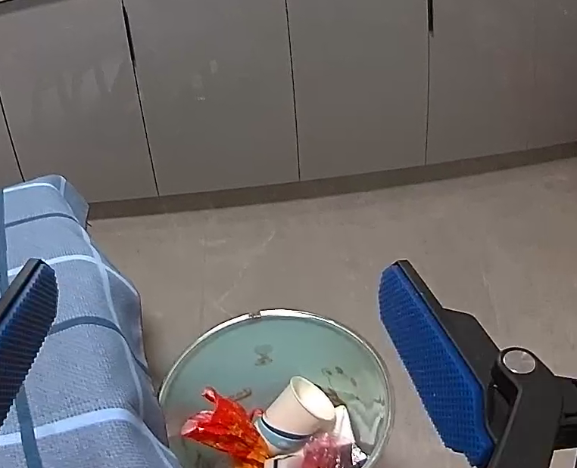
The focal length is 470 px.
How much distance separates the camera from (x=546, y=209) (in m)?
1.30

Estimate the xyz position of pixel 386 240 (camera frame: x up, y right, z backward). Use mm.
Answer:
(-22, 268, -1267)

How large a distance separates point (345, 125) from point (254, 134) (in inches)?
10.42

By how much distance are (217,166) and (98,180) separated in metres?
0.37

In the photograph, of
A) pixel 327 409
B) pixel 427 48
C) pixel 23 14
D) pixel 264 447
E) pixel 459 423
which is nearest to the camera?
pixel 459 423

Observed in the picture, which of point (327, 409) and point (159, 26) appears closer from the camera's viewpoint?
point (327, 409)

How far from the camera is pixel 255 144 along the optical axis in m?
1.32

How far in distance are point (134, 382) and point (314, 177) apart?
112.6cm

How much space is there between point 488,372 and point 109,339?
331mm

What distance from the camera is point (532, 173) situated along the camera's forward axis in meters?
1.47

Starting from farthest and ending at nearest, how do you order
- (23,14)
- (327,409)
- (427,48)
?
1. (427,48)
2. (23,14)
3. (327,409)

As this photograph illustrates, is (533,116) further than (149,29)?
Yes

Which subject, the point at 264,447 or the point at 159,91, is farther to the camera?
the point at 159,91

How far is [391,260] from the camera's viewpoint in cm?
119.5

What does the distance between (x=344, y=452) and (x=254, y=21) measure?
102.4 centimetres

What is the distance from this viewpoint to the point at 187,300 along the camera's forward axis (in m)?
1.12

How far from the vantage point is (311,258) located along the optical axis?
4.035 ft

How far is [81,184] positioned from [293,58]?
0.73 meters

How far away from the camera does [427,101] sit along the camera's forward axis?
4.313 ft

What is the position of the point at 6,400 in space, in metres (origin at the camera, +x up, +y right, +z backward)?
(-0.040, -0.059, -0.085)

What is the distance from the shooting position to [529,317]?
97.5cm

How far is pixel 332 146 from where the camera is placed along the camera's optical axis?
4.447 feet

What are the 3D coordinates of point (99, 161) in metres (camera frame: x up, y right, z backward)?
(0.204, -0.552, -1.284)
